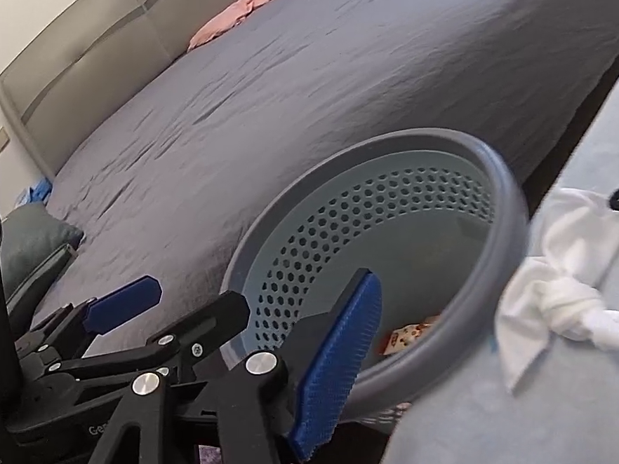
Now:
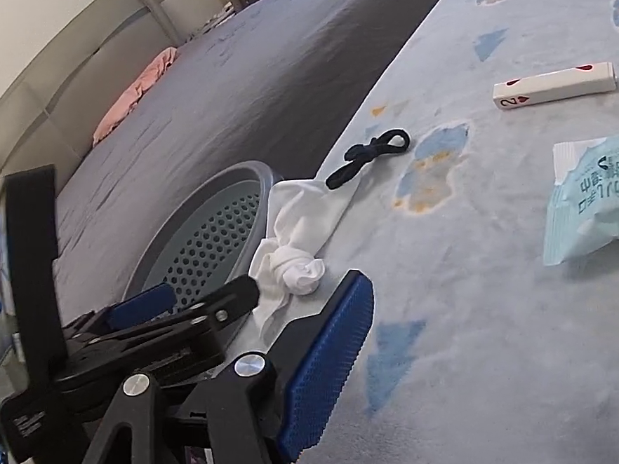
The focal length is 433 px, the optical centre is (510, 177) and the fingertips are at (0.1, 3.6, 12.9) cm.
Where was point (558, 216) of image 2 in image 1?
out of view
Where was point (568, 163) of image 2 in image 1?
out of view
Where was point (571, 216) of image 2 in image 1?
out of view
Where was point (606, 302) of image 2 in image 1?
out of view
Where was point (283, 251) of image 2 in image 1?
[570, 284]
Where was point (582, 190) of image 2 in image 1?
out of view
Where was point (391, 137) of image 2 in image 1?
out of view
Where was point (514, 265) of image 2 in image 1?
out of view
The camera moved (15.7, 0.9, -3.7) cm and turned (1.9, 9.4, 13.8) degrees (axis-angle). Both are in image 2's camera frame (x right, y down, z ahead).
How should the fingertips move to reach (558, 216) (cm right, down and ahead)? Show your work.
Same point in image 1: out of view, so can't triangulate
Depth ≈ 21.1 cm
Right of the camera = (x - centre x) · depth / focal length = (558 - 510) · 21.1 / 433 = 2.3 cm
Down from the camera = (y - centre y) · depth / focal length = (216 - 177) · 21.1 / 433 = 1.9 cm
Offset = (right, down, depth) - fingertips = (2.3, 1.9, 21.1) - (0.1, 3.6, 12.9) = (2.2, -1.7, 8.2) cm
Between the fingers? no
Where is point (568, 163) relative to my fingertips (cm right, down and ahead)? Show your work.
Same point in image 1: out of view, so can't triangulate
Depth ≈ 23.2 cm
Right of the camera = (x - centre x) · depth / focal length = (568 - 510) · 23.2 / 433 = 3.1 cm
Down from the camera = (y - centre y) · depth / focal length = (163 - 177) · 23.2 / 433 = -0.8 cm
Offset = (right, down, depth) - fingertips = (3.1, -0.8, 23.2) - (0.1, 3.6, 12.9) = (3.0, -4.4, 10.3) cm
Between the fingers? no
